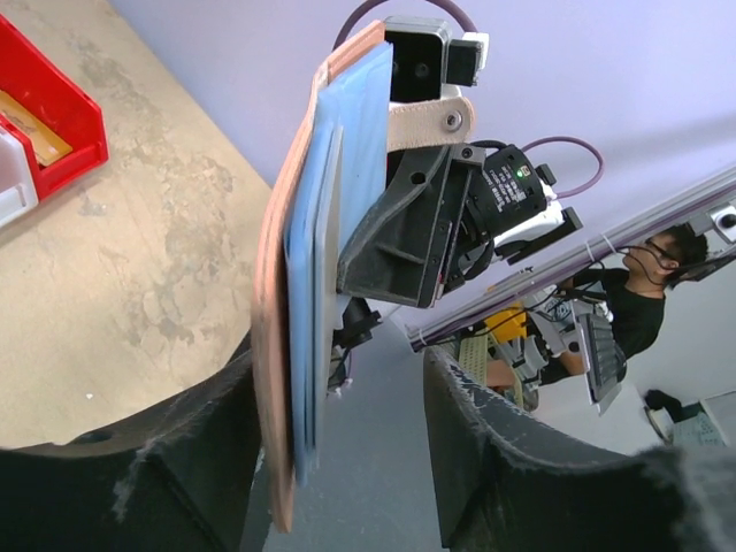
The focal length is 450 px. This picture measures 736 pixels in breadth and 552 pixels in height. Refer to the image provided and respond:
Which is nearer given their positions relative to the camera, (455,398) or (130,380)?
(455,398)

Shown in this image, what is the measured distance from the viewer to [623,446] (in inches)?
113.52

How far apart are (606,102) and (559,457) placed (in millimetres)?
805

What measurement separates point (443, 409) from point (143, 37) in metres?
0.94

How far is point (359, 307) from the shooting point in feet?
2.05

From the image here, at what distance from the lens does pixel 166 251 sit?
590 millimetres

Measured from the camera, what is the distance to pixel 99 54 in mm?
662

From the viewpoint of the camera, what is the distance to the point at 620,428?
9.763ft

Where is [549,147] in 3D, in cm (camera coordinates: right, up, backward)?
(30.4, 22.9, -77.1)

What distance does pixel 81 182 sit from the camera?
1.755ft

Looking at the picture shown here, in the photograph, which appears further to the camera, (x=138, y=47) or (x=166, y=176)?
(x=138, y=47)

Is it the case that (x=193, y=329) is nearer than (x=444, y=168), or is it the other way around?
(x=444, y=168)

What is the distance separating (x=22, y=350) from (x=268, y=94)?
58.7 cm

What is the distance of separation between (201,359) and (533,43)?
669 millimetres

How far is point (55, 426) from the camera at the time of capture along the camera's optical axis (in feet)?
1.30

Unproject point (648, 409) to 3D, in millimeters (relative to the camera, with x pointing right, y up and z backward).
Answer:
(1832, -868, -2956)

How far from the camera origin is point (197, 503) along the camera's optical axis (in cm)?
7.9

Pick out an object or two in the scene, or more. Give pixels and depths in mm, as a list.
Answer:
- red bin (58, 116): 511 mm
